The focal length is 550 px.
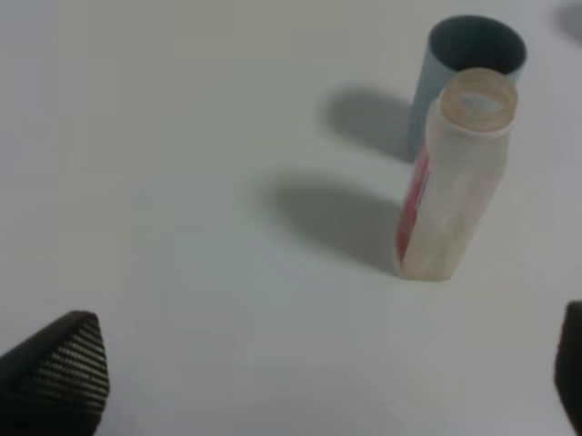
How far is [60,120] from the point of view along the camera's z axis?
0.471 metres

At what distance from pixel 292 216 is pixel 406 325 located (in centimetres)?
11.8

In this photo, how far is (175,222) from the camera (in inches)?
16.29

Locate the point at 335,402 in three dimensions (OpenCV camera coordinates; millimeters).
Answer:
(23, 109, 334)

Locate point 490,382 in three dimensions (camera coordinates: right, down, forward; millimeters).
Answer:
(121, 100, 345)

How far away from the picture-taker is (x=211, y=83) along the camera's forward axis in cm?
50.6

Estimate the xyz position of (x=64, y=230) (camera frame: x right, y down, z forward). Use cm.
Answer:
(-16.9, 0.7, 40.5)

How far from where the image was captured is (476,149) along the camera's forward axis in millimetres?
305

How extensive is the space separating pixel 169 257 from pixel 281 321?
94 mm

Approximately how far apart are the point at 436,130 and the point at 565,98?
273mm

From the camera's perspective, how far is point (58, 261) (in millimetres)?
390

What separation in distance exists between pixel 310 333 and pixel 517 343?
0.443ft

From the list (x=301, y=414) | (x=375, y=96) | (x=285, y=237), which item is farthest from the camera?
(x=375, y=96)

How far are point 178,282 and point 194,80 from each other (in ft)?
0.700

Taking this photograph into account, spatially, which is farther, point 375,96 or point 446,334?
point 375,96

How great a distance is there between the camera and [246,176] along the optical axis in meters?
0.443

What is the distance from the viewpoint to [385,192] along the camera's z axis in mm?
438

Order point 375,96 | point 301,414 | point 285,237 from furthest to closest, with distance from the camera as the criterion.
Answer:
point 375,96 → point 285,237 → point 301,414

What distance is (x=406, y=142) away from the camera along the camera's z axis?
0.473 m

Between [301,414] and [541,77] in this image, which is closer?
[301,414]

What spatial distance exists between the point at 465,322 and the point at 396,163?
146 mm

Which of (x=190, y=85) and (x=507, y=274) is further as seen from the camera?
(x=190, y=85)

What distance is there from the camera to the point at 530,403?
338 mm
